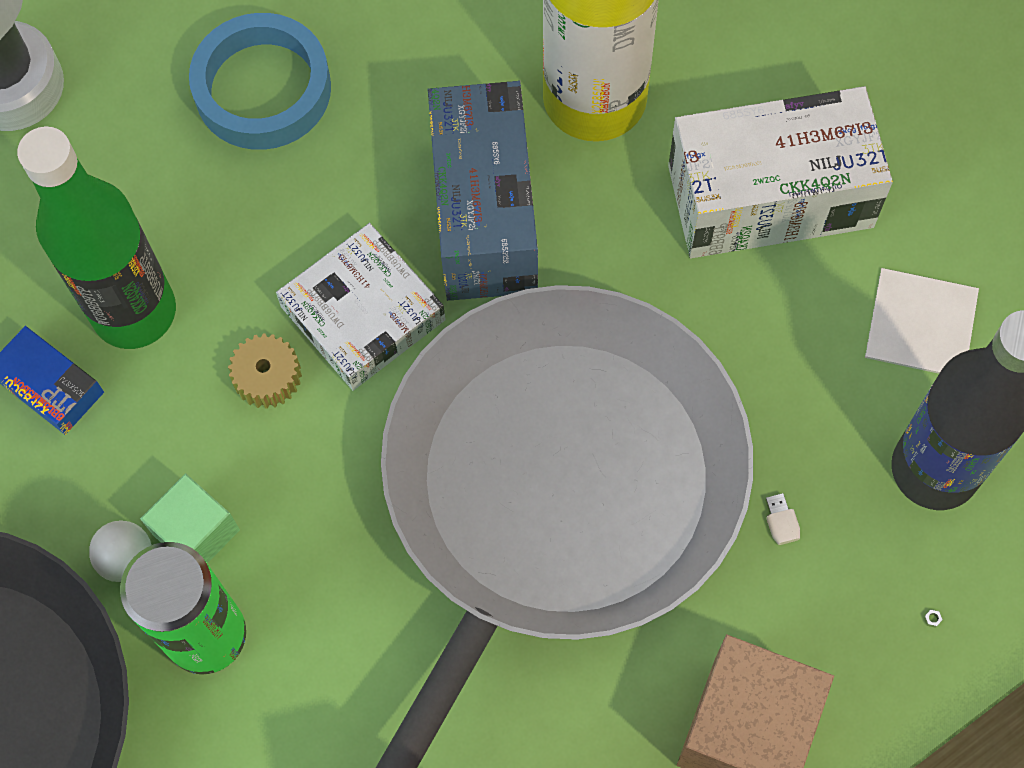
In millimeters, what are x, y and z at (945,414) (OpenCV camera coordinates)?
(255, 18, 1016)

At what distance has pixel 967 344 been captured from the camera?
3.871 ft

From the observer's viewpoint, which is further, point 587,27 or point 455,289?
point 455,289

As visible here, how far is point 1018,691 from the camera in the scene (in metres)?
1.864

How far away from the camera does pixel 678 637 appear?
111.4 centimetres

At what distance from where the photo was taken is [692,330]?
1.190 meters

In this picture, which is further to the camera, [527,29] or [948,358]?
[527,29]

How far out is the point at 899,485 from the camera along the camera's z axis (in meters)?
1.144

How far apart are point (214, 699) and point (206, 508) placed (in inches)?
4.81

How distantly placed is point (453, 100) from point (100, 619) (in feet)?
1.360

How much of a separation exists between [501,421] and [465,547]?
3.57 inches

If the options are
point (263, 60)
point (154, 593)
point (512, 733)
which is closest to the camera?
point (154, 593)

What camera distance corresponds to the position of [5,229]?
1226mm

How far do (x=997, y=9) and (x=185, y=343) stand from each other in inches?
25.24

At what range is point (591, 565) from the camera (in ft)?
3.700

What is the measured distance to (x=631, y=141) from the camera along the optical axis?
1.243 m

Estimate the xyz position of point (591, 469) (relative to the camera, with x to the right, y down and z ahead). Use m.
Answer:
(0.053, 0.057, 1.151)
